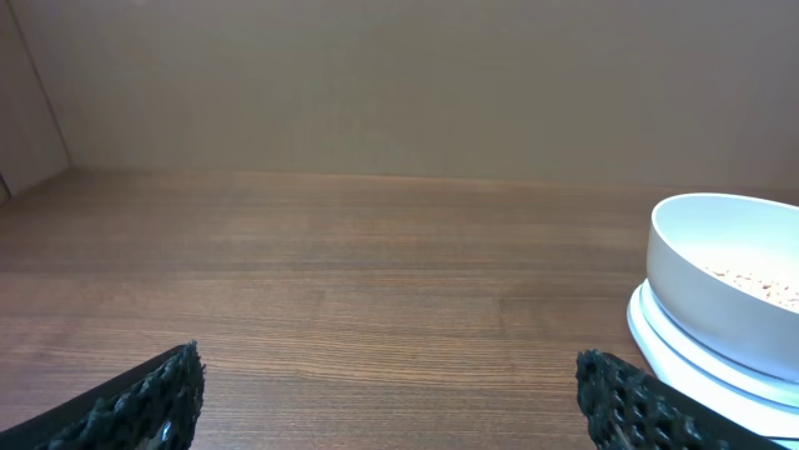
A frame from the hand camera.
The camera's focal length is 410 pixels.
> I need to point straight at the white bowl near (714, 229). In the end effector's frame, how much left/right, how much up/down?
The sideways and vertical offset from the gripper's axis to the white bowl near (714, 229) is 27.0 centimetres right and 8.3 centimetres down.
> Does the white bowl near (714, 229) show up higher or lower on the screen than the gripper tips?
The white bowl near (714, 229) is higher in the photo.
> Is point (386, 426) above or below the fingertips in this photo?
In the photo, point (386, 426) is below the fingertips.
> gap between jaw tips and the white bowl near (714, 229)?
The gap from the gripper tips to the white bowl near (714, 229) is around 37.1 centimetres.
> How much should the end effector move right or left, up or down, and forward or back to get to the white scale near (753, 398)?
The fingertips will meet the white scale near (753, 398) after a gripper-frame move of 22.7 centimetres right, 14.1 centimetres down and 11.3 centimetres forward.
